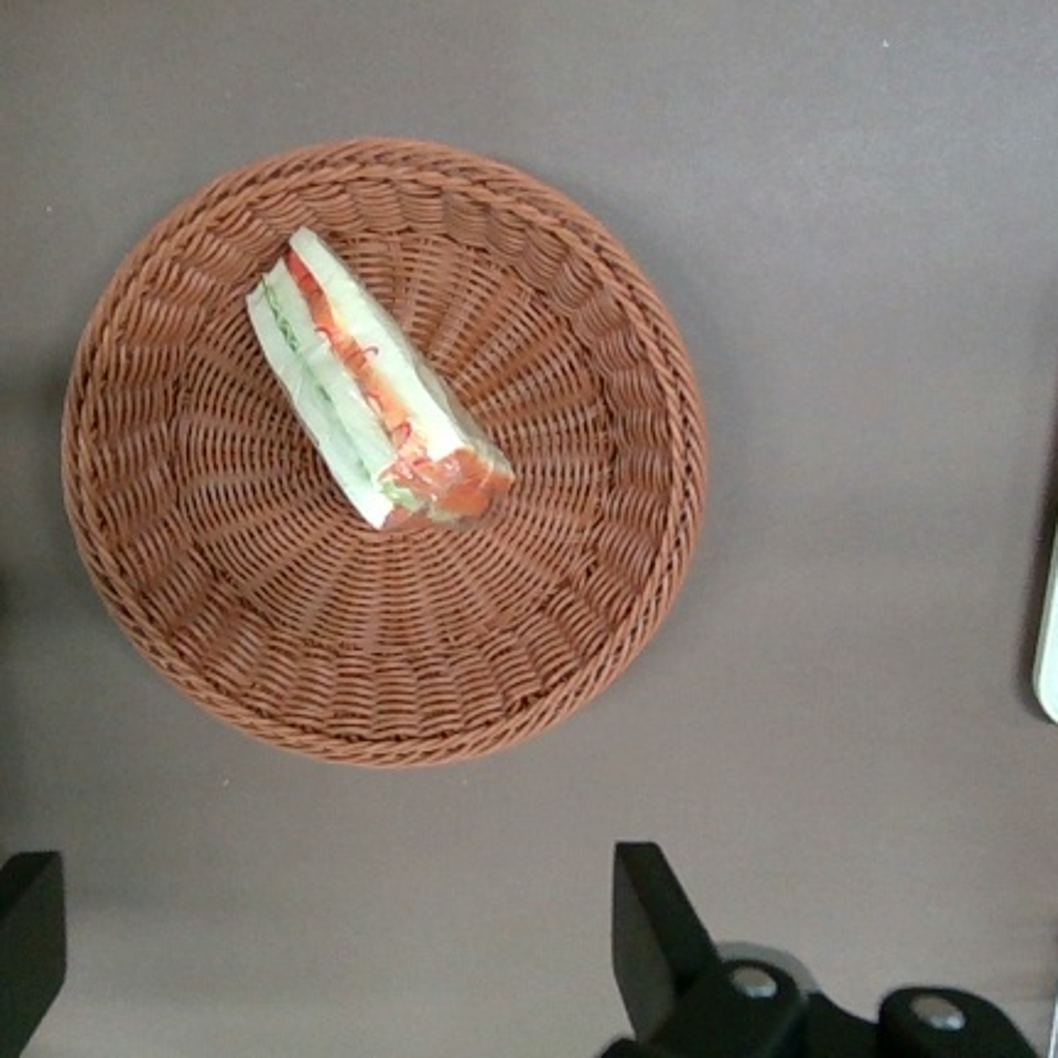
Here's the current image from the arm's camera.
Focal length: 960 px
which is deeper the sandwich near 376,393 or the basket near 180,592
basket
Not the pixel distance, the real one: how far is the sandwich near 376,393 from the basket near 180,592 in centimetres?
17.3
The basket near 180,592: how wide in centimetres?
28.8
